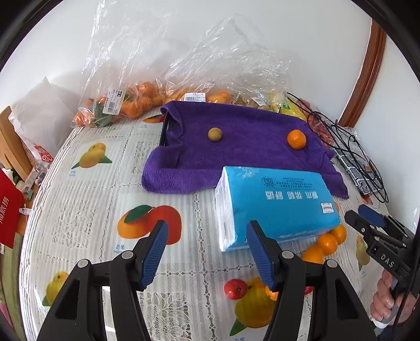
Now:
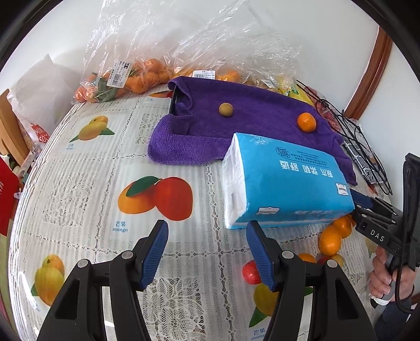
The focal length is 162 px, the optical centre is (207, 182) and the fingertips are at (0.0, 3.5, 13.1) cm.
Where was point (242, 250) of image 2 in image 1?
[225, 270]
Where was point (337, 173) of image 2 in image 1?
[324, 192]
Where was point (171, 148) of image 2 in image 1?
[161, 180]
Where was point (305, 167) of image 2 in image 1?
[290, 194]
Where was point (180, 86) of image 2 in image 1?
[171, 112]
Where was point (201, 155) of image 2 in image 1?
[189, 186]
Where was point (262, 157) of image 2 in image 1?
[249, 190]
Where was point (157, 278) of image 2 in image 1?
[151, 293]
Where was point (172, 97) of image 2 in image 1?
[163, 125]
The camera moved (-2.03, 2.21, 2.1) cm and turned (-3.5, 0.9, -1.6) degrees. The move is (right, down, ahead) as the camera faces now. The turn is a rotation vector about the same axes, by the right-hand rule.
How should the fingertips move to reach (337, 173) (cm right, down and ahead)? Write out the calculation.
Same point in image 1: (324, 192)
Lens distortion: too large to triangulate
Depth by eye ≈ 15.3 cm
Right of the camera ≈ 16.2 cm
Down from the camera ≈ -1.1 cm
Offset = (right, down, depth) - fingertips = (16.2, -1.1, 15.3) - (0.0, 3.5, 13.1) = (16.2, -4.6, 2.2) cm
Between the fingers? no
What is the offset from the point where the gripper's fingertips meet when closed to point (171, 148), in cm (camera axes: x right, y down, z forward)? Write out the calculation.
Same point in image 1: (161, 180)
Lens distortion: small
With the camera's turn undone = (161, 180) rotated by (3.5, -0.9, 1.6) degrees = (158, 169)
Disparity in y = 169 - 148 = 21 px
Pixels from centre = 169 - 182 = -13 px
Depth = (focal length × move down - pixels from centre × move ahead) / disparity = (162 × 2.21 - (-13) × 2.1) / 21 = (358.02 - (-27.3)) / 21 = 385.32 / 21 = 18.3 cm
Right of the camera ≈ -4.3 cm
Down from the camera ≈ -3.9 cm
Offset = (right, down, depth) - fingertips = (-4.3, -3.9, 18.3) - (0.0, 3.5, 13.1) = (-4.3, -7.4, 5.2) cm
Between the fingers? no
